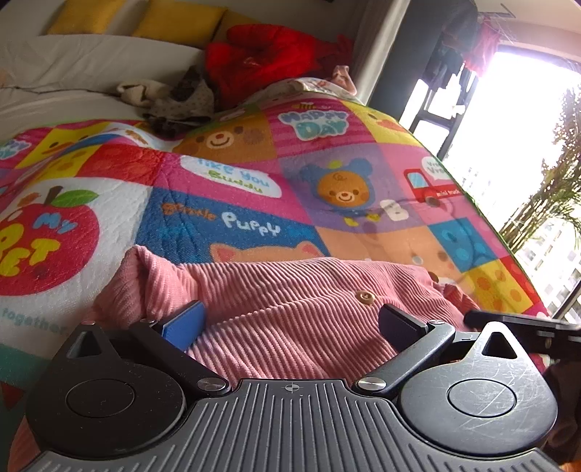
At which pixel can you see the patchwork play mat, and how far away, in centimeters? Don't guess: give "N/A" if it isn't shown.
236,174, 35.4 cm
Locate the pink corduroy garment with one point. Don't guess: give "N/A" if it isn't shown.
291,309
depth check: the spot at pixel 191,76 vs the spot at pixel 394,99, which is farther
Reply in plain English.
I think the spot at pixel 394,99.
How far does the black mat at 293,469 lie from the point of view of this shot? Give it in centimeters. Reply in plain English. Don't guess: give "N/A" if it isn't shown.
N/A
